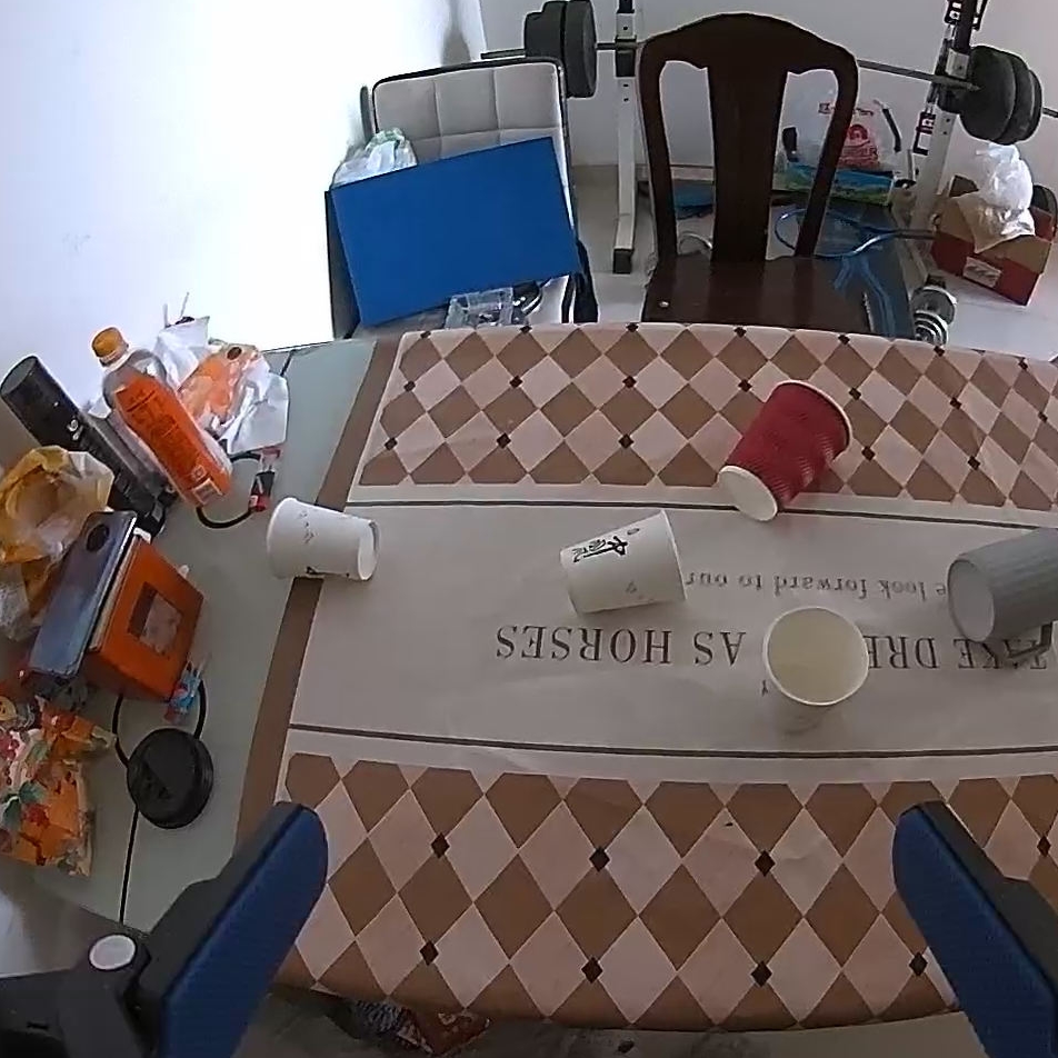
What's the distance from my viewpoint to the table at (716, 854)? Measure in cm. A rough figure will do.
It's 48 cm away.
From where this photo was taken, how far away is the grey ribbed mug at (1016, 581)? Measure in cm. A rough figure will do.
49 cm or so.
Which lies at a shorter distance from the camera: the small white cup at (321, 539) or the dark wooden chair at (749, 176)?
The small white cup is nearer the lens.
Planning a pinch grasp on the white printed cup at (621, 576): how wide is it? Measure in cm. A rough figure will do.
Somewhere near 6 cm.
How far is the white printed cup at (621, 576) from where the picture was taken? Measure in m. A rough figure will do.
Its depth is about 0.53 m.
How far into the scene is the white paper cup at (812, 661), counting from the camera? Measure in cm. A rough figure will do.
Maybe 47 cm.
